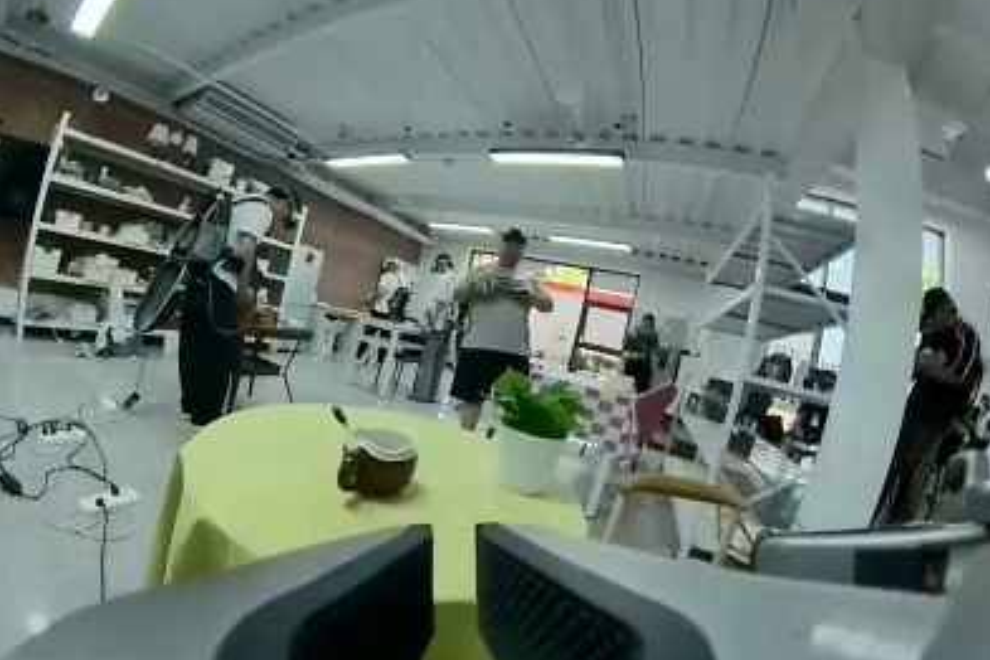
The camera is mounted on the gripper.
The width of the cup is 8.8 cm.
